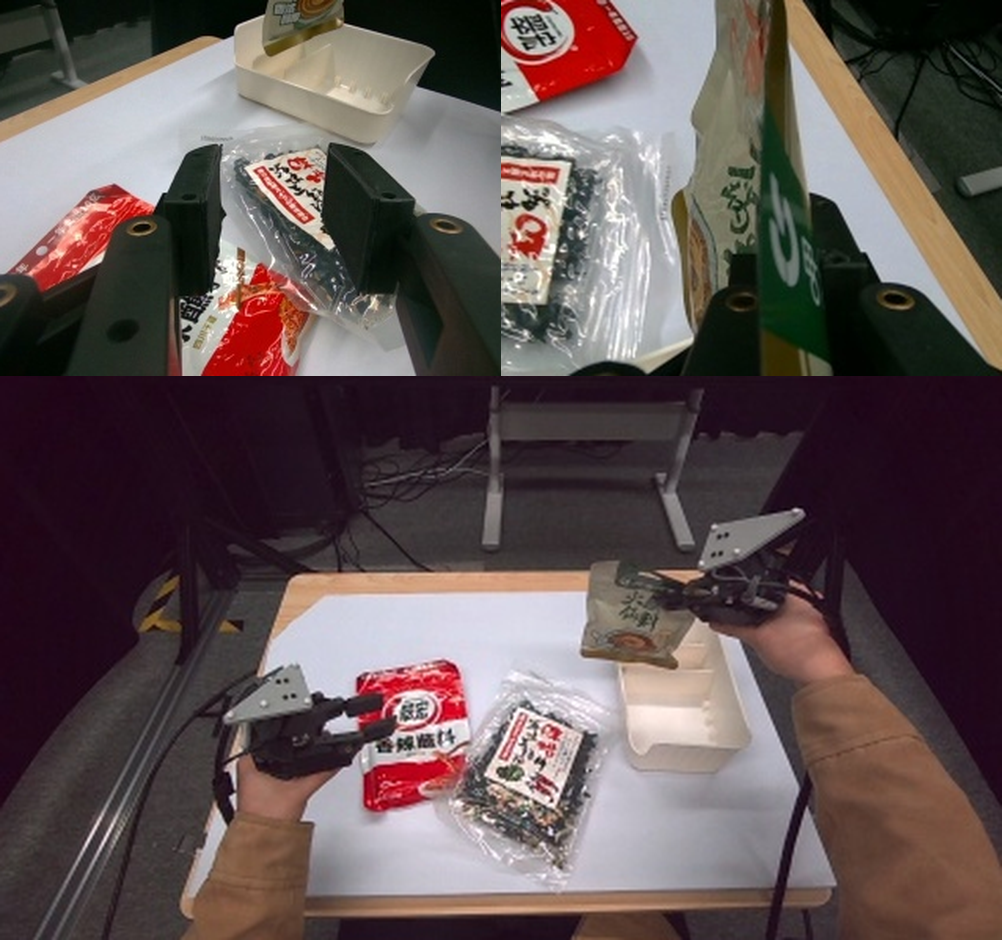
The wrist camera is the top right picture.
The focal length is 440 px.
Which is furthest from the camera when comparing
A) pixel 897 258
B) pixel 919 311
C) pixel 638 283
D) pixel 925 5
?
pixel 925 5

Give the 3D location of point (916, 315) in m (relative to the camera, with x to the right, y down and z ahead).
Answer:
(0.025, 0.019, 0.066)

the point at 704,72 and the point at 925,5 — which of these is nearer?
the point at 704,72

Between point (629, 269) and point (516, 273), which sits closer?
point (516, 273)

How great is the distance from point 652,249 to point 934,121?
1480 millimetres

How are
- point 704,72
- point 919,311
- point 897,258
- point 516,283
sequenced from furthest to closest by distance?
point 704,72
point 897,258
point 516,283
point 919,311

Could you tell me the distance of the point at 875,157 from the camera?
46.2 centimetres

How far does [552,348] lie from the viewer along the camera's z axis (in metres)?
0.270

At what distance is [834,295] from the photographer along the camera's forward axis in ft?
0.257

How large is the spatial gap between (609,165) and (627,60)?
0.454 ft

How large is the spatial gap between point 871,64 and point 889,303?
5.534 feet

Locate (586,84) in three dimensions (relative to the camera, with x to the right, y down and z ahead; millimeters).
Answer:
(-136, -86, 369)

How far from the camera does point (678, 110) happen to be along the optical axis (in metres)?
0.403

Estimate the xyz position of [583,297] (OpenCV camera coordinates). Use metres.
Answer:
(-0.110, 0.072, 0.288)

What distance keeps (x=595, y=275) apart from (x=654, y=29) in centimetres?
26.5

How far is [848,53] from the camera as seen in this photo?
162.1cm

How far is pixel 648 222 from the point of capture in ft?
1.078

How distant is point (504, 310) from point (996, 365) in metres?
0.396

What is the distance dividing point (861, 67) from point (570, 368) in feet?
5.012

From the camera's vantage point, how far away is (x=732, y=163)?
121mm

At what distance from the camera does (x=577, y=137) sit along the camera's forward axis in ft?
1.076

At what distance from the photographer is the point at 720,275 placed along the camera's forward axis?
139mm

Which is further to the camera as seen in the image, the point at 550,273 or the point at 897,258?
the point at 897,258
